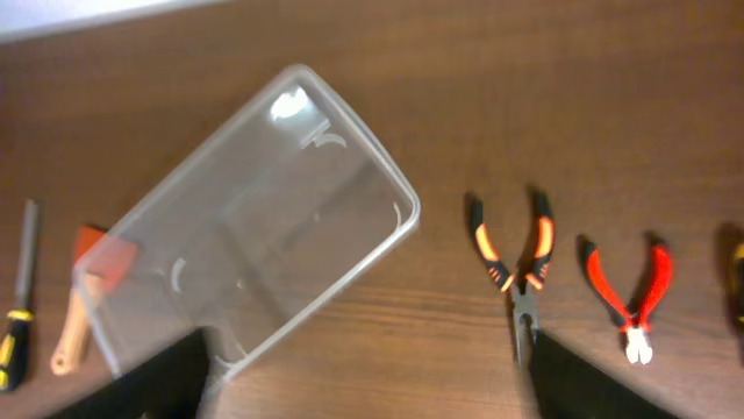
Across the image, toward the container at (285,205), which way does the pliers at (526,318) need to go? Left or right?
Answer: Left.
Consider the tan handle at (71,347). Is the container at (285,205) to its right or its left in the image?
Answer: Right.
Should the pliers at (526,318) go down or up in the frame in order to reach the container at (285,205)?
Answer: Up.
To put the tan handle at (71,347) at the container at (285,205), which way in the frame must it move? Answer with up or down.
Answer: Up.
